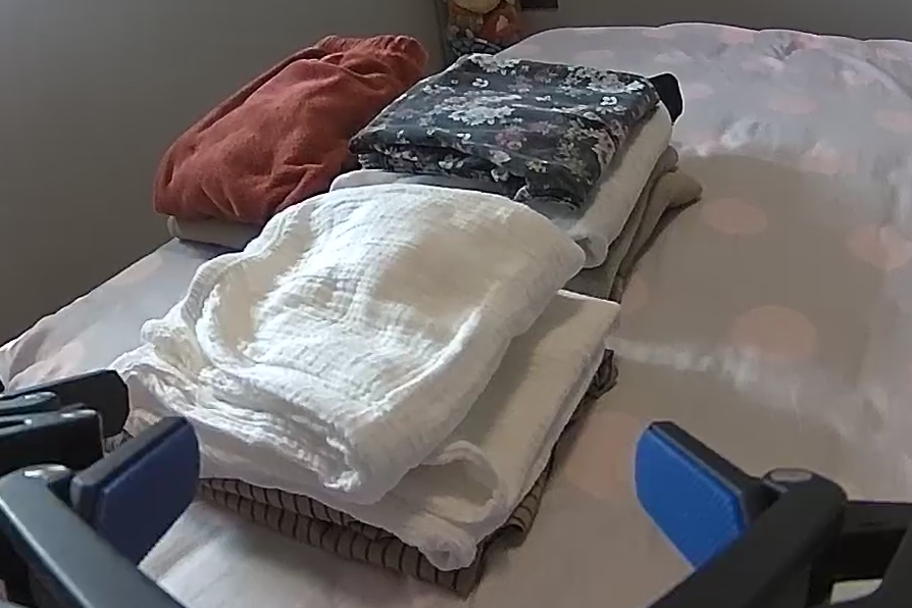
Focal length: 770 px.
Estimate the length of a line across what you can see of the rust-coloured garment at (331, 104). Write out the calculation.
Real span ≈ 35.4 cm
Edges: (175, 216), (418, 43)
Apparent span = √((418 − 175)² + (216 − 43)²) = 298 px
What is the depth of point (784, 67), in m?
1.08
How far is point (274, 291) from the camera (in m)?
0.52
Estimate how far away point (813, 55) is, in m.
1.11
